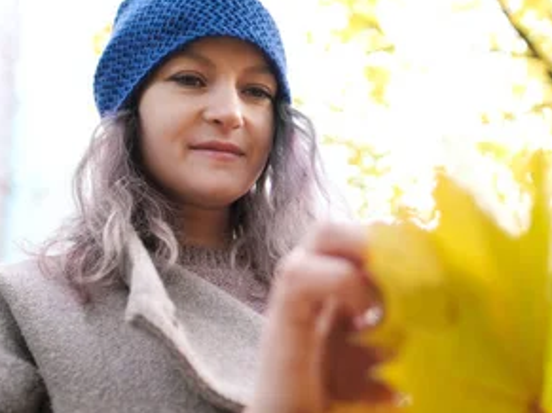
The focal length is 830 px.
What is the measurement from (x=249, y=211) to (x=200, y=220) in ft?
0.36

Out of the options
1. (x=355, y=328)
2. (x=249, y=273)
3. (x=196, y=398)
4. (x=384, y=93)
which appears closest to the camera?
(x=355, y=328)

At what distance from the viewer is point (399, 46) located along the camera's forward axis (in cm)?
222

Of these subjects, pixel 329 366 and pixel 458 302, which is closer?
pixel 458 302

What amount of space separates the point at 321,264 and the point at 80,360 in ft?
1.57

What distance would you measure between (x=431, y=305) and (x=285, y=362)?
11 cm

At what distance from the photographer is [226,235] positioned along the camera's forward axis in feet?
3.58

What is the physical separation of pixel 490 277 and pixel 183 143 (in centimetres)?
69

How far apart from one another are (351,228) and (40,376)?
51 centimetres

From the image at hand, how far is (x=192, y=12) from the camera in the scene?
3.15 ft

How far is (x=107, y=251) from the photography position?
884 mm

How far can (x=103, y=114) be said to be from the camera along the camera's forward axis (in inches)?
43.9

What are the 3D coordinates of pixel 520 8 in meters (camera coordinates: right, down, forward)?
(0.58, -0.47, 1.93)

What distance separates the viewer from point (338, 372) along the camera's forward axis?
0.37m

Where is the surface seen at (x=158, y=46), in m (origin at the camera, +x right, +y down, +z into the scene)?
(-0.14, -0.19, 0.97)

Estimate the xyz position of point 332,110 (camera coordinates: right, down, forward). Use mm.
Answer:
(186, -312, 2688)

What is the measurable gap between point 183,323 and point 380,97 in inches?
58.4

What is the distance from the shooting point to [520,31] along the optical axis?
1.94m

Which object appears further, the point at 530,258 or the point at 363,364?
the point at 363,364

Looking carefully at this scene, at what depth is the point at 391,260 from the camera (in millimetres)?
282

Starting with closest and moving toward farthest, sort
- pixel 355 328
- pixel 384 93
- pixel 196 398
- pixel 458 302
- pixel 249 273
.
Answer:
pixel 458 302
pixel 355 328
pixel 196 398
pixel 249 273
pixel 384 93

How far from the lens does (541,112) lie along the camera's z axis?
73.0 inches

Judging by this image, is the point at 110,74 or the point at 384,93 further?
the point at 384,93
